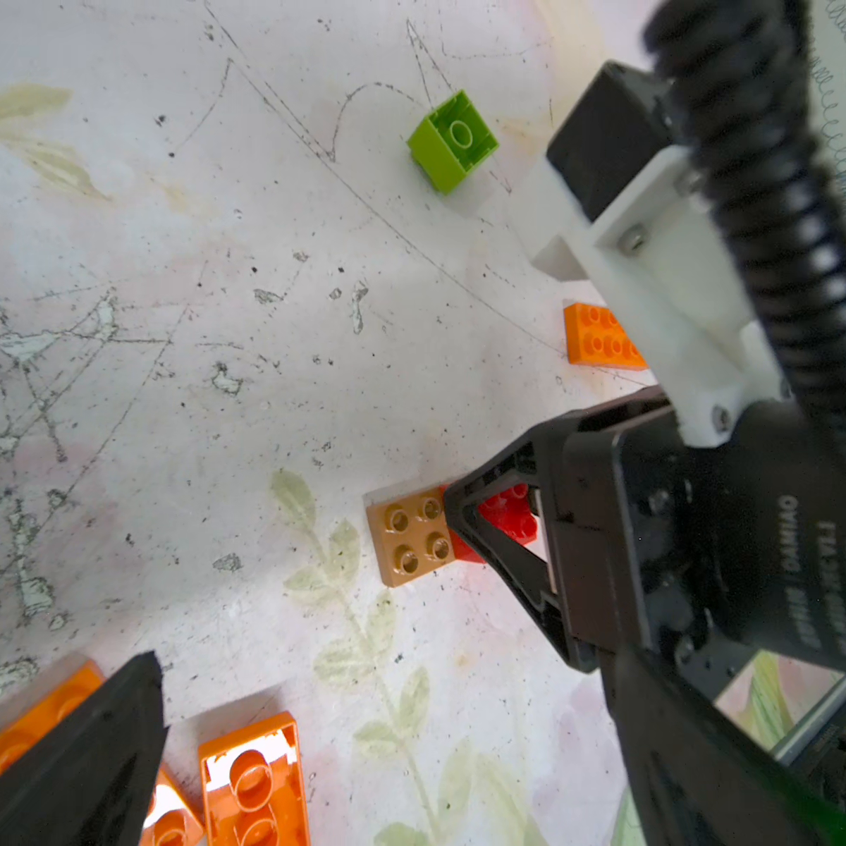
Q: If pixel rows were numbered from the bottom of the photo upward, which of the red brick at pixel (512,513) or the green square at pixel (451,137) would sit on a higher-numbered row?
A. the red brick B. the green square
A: B
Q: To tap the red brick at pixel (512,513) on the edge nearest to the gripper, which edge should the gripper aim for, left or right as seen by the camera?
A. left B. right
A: A
